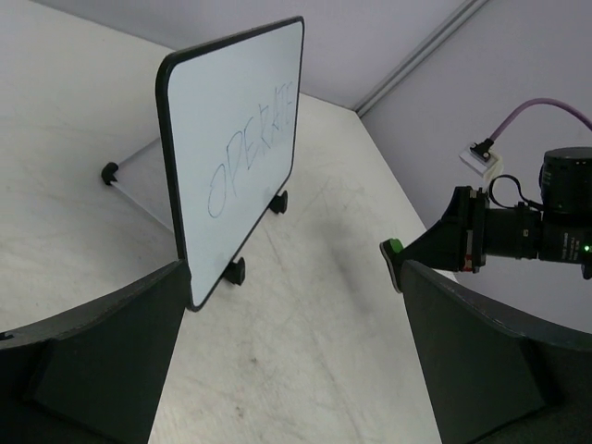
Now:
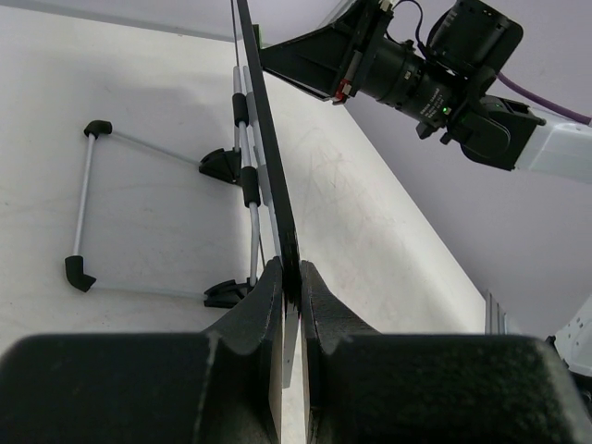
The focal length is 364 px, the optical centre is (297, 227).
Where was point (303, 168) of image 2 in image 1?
[316, 184]
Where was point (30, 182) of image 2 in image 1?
[85, 118]
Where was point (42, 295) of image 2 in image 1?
[63, 177]
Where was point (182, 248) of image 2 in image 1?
hidden
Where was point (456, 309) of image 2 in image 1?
hidden
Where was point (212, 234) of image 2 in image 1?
hidden
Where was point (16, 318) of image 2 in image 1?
[41, 182]
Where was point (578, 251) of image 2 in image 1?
out of view
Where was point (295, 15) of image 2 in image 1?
[345, 77]
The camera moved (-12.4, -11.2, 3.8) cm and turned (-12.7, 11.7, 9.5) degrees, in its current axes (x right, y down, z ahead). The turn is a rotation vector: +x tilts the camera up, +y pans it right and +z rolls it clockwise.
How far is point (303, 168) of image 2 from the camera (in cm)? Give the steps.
Match in image 1: (316, 184)
Lens distortion: small
With the camera's turn undone = (316, 184) rotated by (12.7, -11.7, -9.5) degrees = (225, 101)
Parallax in x = 225 - 303 = -78 px
Pixels from centre = 225 - 297 = -72 px
Depth = (focal length · move right - pixels from centre · move ahead) / parallax = (364 · (-12.4) - (-72) · 3.8) / (-78) = (-4513.6 - (-273.6)) / (-78) = -4240 / (-78) = 54.4 cm
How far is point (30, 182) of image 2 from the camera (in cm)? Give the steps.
Match in image 1: (85, 118)
Lens distortion: small
With the camera's turn undone = (85, 118) rotated by (12.7, -11.7, -9.5) degrees = (-88, 49)
Parallax in y = 49 - 182 = -133 px
Pixels from centre = 49 - 227 = -178 px
Depth = (focal length · move down - pixels from centre · move ahead) / parallax = (364 · (-11.2) - (-178) · 3.8) / (-133) = (-4076.8 - (-676.4)) / (-133) = -3400.4 / (-133) = 25.6 cm
